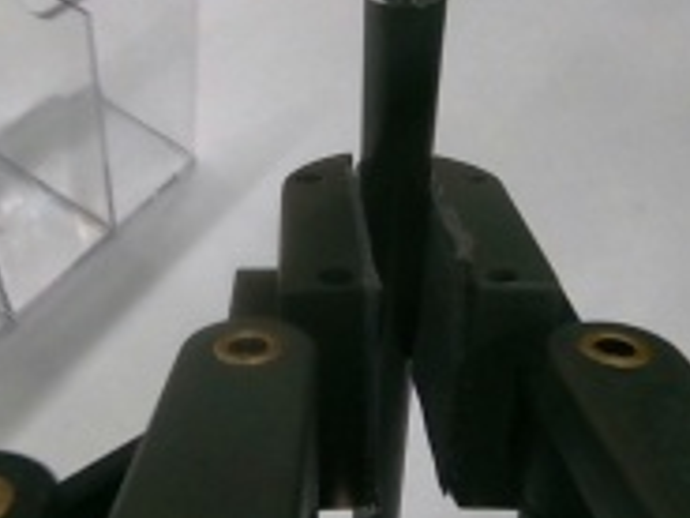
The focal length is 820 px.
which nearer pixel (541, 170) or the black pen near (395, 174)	The black pen near (395, 174)
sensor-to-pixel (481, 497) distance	4 inches
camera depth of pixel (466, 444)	4 inches
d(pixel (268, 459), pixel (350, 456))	1 inch
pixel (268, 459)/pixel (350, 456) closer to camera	Pixel (268, 459)
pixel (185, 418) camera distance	3 inches
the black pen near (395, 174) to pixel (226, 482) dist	2 inches
